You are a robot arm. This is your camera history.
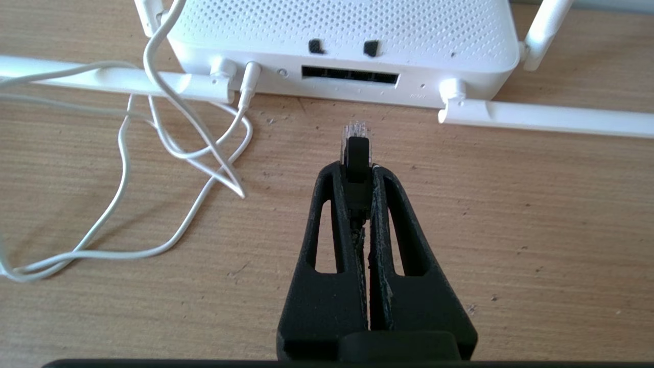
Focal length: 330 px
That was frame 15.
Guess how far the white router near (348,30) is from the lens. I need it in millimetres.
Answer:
183 millimetres from the camera.
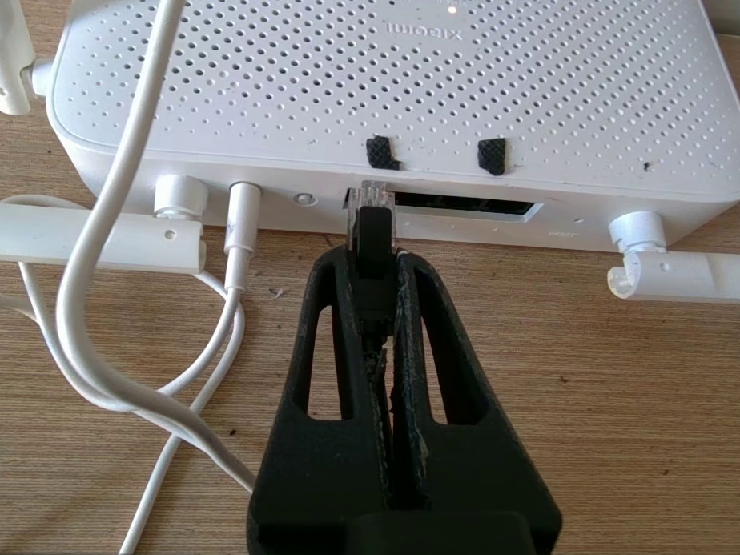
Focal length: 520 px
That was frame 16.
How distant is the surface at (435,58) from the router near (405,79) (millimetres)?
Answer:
Just about 13 millimetres.
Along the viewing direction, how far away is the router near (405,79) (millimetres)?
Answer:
Depth: 146 millimetres.
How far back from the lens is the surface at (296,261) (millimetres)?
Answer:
About 158 millimetres from the camera.
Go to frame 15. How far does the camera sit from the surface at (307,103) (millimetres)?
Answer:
206 millimetres or so.
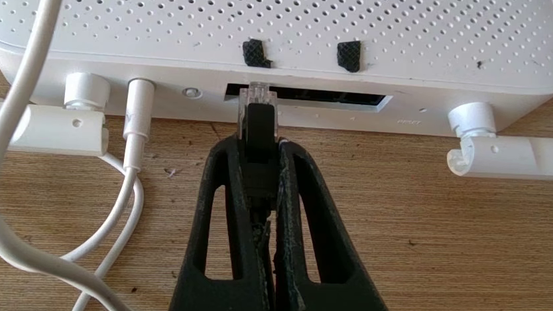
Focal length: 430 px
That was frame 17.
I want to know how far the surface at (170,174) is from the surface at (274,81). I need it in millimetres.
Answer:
It's about 48 millimetres.
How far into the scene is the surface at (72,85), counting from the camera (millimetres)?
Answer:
Roughly 126 millimetres.
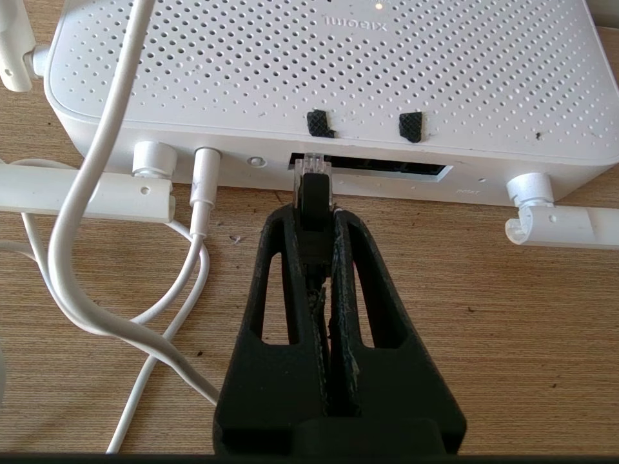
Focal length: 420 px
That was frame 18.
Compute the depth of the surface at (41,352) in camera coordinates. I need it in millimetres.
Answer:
124 millimetres, roughly.
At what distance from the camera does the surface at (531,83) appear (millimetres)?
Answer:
The camera is 153 millimetres from the surface at (531,83).
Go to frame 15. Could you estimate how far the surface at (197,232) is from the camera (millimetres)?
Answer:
Close to 168 millimetres.
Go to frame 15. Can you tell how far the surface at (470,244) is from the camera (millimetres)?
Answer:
It's roughly 171 millimetres from the lens.
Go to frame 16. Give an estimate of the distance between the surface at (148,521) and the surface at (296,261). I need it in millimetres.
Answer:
Close to 81 millimetres.
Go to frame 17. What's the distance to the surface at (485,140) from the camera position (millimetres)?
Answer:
Maybe 150 millimetres.
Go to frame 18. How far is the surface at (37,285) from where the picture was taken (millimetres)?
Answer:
It's 132 millimetres away.
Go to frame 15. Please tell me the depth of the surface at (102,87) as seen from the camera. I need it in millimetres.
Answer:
About 179 millimetres from the camera.
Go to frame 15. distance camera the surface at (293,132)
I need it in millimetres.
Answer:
Its depth is about 196 millimetres.
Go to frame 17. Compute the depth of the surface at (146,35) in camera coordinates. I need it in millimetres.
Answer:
128 millimetres from the camera.
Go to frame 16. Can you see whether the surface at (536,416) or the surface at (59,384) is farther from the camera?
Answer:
I'd go with the surface at (536,416).
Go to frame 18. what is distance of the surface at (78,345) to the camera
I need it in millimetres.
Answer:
About 127 millimetres.
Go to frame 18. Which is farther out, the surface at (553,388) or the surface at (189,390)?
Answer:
The surface at (553,388) is further.
